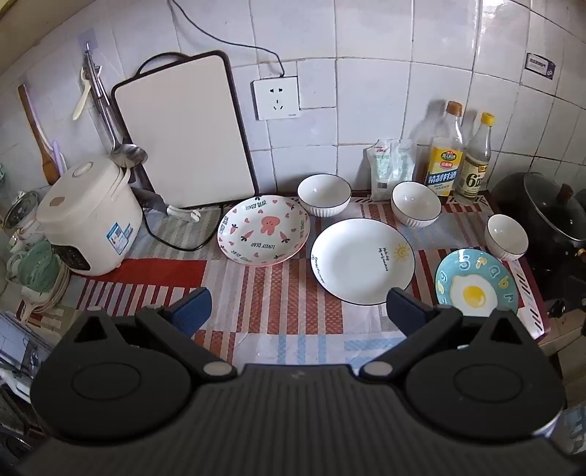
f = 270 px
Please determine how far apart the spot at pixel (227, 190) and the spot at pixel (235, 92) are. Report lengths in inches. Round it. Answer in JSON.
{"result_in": 10}

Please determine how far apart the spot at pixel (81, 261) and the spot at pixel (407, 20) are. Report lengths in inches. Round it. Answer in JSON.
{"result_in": 33}

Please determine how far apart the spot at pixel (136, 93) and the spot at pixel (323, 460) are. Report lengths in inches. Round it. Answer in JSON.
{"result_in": 25}

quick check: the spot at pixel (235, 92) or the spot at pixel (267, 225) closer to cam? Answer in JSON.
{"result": "spot at pixel (235, 92)"}

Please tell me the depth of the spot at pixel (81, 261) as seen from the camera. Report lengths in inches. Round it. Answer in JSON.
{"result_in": 19}

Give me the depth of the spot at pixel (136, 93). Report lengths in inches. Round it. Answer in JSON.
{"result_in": 18}

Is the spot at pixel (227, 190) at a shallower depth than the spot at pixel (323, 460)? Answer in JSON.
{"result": false}

